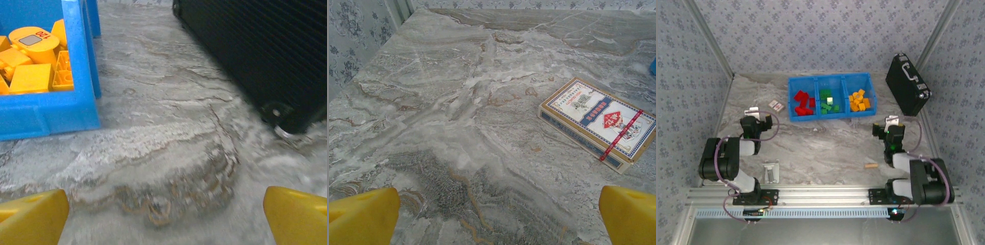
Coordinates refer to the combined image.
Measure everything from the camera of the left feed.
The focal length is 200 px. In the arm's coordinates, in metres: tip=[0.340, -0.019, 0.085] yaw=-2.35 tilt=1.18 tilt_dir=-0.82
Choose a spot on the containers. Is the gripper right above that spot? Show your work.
Containers: at (51, 114)
Spot straight below the gripper: (158, 234)
Gap right in the picture ≈ -0.082 m
Gap up in the picture ≈ 0.068 m
Picture right, in the arm's axes = (cos(yaw), sin(yaw)) = (cos(-2.35), sin(-2.35)) = (-0.703, -0.711)
Picture up, in the arm's axes = (-sin(yaw), cos(yaw)) = (0.711, -0.703)
Move = gap right × picture right + gap up × picture up = -0.082 × (-0.703, -0.711) + 0.068 × (0.711, -0.703) = (0.106, 0.010) m
Goal = tip + move = (0.340, -0.019) + (0.106, 0.010) = (0.446, -0.009) m
Length of the move = √(0.106² + 0.010²) = 0.106 m
Lined up (within 0.02 m)? 0.106 ≥ 0.02, so no
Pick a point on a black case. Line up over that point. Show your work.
Black case: at (255, 51)
Spot straight below the gripper: (158, 234)
Gap right in the picture ≈ 0.096 m
Gap up in the picture ≈ 0.154 m
Picture right, in the arm's axes = (cos(yaw), sin(yaw)) = (cos(-2.35), sin(-2.35)) = (-0.703, -0.711)
Picture up, in the arm's axes = (-sin(yaw), cos(yaw)) = (0.711, -0.703)
Move = gap right × picture right + gap up × picture up = 0.096 × (-0.703, -0.711) + 0.154 × (0.711, -0.703) = (0.042, -0.177) m
Goal = tip + move = (0.340, -0.019) + (0.042, -0.177) = (0.382, -0.196) m
Length of the move = √(0.042² + (-0.177)²) = 0.182 m
Lined up already (within 0.02 m)? 0.182 ≥ 0.02, so no
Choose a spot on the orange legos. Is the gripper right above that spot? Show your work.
Orange legos: at (30, 56)
Spot straight below the gripper: (158, 234)
Gap right in the picture ≈ -0.141 m
Gap up in the picture ≈ 0.163 m
Picture right, in the arm's axes = (cos(yaw), sin(yaw)) = (cos(-2.35), sin(-2.35)) = (-0.703, -0.711)
Picture up, in the arm's axes = (-sin(yaw), cos(yaw)) = (0.711, -0.703)
Move = gap right × picture right + gap up × picture up = -0.141 × (-0.703, -0.711) + 0.163 × (0.711, -0.703) = (0.215, -0.014) m
Goal = tip + move = (0.340, -0.019) + (0.215, -0.014) = (0.555, -0.033) m
Length of the move = √(0.215² + (-0.014)²) = 0.215 m
Lined up (within 0.02 m)? 0.215 ≥ 0.02, so no
